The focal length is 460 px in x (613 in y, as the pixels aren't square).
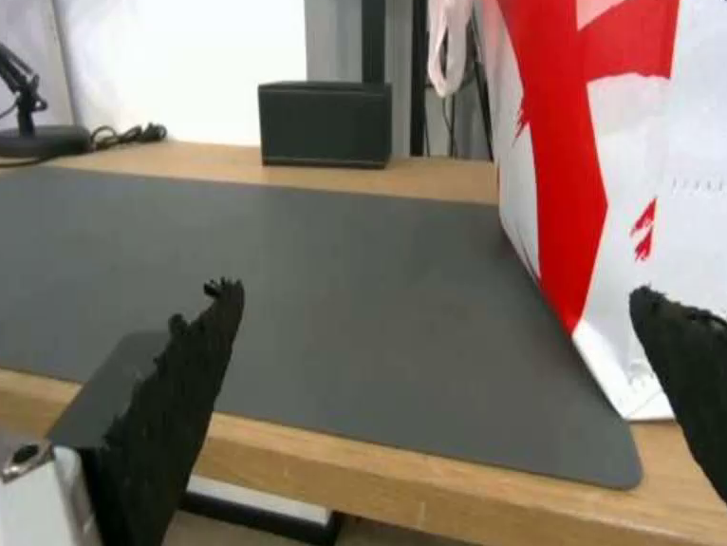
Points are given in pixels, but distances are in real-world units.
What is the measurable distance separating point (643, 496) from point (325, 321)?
8.50 inches

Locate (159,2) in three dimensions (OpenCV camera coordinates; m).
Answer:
(-0.388, -0.389, 0.942)

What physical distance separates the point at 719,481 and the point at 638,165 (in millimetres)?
152

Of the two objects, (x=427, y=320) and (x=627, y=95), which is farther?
(x=427, y=320)

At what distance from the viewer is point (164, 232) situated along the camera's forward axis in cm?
50.4

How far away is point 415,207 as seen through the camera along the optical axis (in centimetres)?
56.8

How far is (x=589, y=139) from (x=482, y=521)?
0.492 feet

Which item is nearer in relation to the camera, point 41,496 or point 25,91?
point 41,496

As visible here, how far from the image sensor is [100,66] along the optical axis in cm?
102.3

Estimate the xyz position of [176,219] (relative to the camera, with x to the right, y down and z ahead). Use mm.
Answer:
(-208, -43, 540)

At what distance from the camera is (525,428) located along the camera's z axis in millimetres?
239

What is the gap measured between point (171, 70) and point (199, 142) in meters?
0.12

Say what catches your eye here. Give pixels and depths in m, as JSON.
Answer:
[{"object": "bag", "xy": [700, 144], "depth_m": 0.197}]

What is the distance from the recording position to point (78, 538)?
63 mm

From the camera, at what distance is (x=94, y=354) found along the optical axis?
0.32 m

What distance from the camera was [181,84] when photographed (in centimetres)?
96.8

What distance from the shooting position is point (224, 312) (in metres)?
0.12

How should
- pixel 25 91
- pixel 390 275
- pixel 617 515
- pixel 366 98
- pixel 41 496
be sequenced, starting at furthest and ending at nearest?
pixel 25 91 → pixel 366 98 → pixel 390 275 → pixel 617 515 → pixel 41 496
